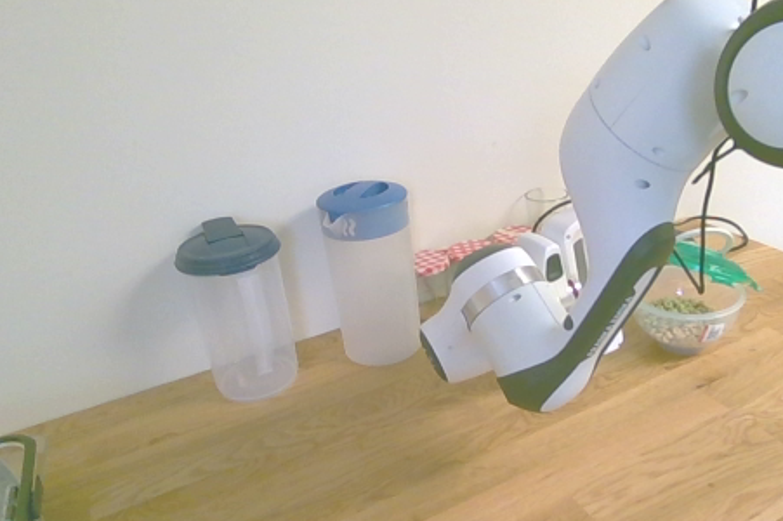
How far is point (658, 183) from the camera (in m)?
0.518
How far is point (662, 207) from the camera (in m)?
0.542
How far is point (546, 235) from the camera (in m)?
0.817
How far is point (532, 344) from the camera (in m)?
0.659
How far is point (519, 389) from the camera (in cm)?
66.2
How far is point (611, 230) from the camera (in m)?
0.542
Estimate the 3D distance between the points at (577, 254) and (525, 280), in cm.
14.9
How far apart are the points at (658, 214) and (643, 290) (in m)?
0.078
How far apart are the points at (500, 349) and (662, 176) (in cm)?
25.1
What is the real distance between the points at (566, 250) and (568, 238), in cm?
1.4
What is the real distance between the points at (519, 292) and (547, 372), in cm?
8.6
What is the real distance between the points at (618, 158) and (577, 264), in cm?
32.7
